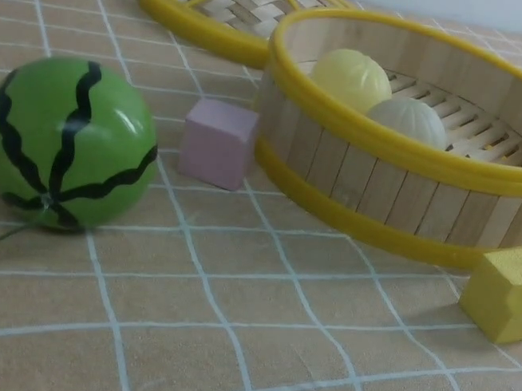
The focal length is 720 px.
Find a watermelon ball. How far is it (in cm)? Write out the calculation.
Location: (66, 122)
Opposite edges: (67, 57), (67, 230)
Size in pixels = 230 - 57 = 173 px
Physical size: about 7.2 cm
Depth = focal length * physical size / size in pixels = 720 * 7.2 / 173 = 30.0 cm
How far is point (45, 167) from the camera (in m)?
0.289
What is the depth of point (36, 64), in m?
0.296
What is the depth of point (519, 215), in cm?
40.6
